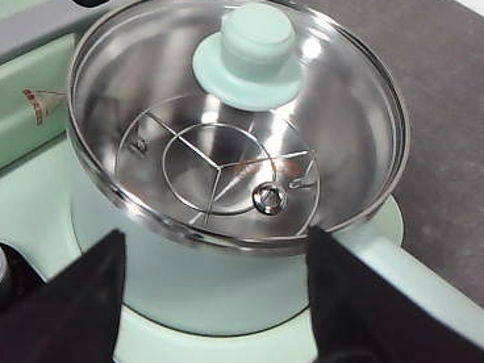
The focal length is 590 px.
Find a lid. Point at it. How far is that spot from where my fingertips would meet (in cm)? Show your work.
Where the fingertips would meet: at (219, 248), depth ≈ 12.3 cm
Lid: at (208, 170), depth ≈ 32.0 cm
Ahead = object depth - fingertip depth = 32.0 - 12.3 = 19.7 cm
Right of the fingertips ≈ -0.4 cm
Down from the fingertips ≈ 0.5 cm
Total distance = √(ahead² + right² + down²) = √(19.7² + (-0.4)² + 0.5²) = 19.7 cm
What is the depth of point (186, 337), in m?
0.283
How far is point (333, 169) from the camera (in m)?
0.311
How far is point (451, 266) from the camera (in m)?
0.397
